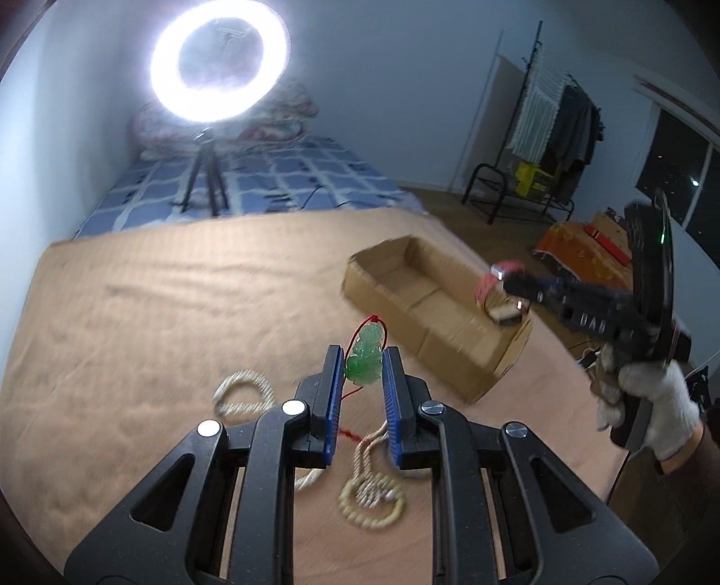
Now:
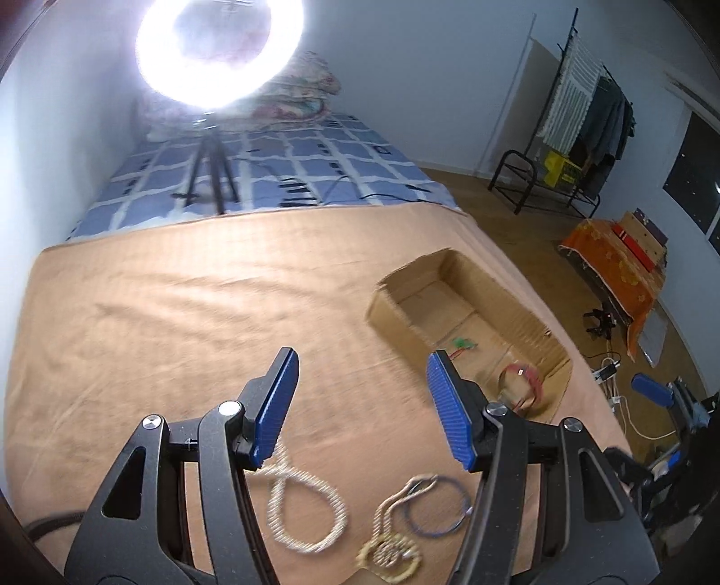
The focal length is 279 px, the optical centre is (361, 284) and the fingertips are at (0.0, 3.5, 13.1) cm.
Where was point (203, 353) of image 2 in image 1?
[201, 320]
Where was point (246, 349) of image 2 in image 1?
[238, 316]
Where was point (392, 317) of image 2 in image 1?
[360, 282]
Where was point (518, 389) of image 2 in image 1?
[480, 351]
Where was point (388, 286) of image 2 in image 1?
[357, 259]
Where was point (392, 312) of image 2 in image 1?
[360, 277]
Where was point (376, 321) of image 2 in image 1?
[349, 292]
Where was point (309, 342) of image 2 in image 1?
[293, 310]
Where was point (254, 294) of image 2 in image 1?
[246, 275]
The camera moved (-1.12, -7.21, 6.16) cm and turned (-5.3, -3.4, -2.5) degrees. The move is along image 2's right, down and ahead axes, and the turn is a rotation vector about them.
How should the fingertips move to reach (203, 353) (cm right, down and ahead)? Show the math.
Match in image 1: (201, 320)
Lens distortion: too large to triangulate
Depth ≈ 27.5 cm
Right of the camera ≈ -18.1 cm
Down from the camera ≈ 7.9 cm
From the fingertips = (right, down, depth) - fingertips = (-18.1, 7.9, 27.5) - (0.0, 3.5, 13.1) = (-18.1, 4.4, 14.4) cm
Would the fingertips close on that exact spot? no
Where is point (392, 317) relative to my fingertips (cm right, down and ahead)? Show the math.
Match in image 1: (360, 282)
Lens distortion: small
Without the rotation = (360, 282) rotated by (5.3, 3.4, 2.5) degrees = (377, 256)
Disparity in y = 256 - 317 = -61 px
Pixels from centre = 256 - 284 = -28 px
Depth = (focal length × move down - pixels from centre × move ahead) / disparity = (279 × (-7.21) - (-28) × 6.16) / (-61) = (-2011.59 - (-172.48)) / (-61) = -1839.11 / (-61) = 30.1 cm
Right of the camera = (x - centre x) × depth / focal length = (392 - 361) × 30.1 / 279 = 3.3 cm
Down from the camera = (y - centre y) × depth / focal length = (317 - 284) × 30.1 / 279 = 3.6 cm
From the fingertips = (right, down, depth) - fingertips = (3.3, 3.6, 30.1) - (0.0, 3.5, 13.1) = (3.3, 0.1, 17.0) cm
Would the fingertips close on that exact spot? no
